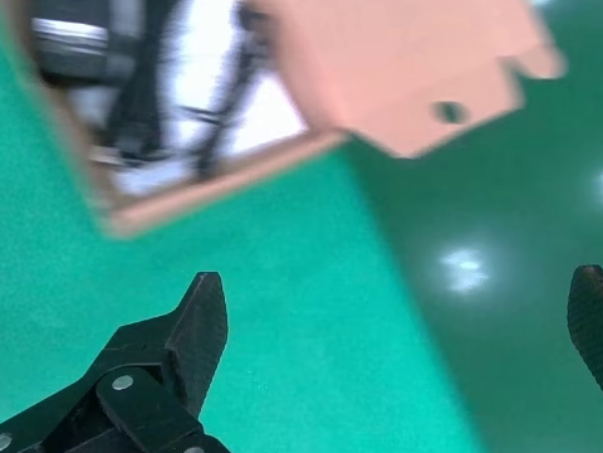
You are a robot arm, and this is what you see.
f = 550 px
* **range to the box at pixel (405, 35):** 45.8 cm
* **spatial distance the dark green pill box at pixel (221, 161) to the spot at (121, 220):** no dark green pill box in view
